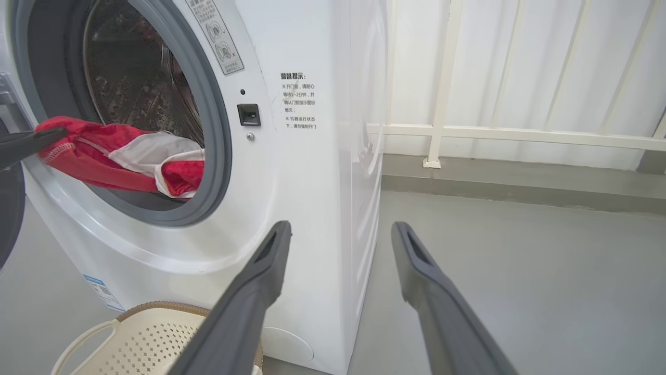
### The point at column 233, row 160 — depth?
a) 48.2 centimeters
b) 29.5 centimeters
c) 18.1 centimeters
b

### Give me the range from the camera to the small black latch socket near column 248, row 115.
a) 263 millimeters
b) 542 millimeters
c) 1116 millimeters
a

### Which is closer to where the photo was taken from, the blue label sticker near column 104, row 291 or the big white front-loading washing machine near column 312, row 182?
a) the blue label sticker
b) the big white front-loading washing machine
b

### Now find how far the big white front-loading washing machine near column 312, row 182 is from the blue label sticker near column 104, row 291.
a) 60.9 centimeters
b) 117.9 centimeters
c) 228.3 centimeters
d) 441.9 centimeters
a

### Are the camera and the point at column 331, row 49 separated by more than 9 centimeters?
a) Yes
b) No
a

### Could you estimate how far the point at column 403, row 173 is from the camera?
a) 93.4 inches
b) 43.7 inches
b

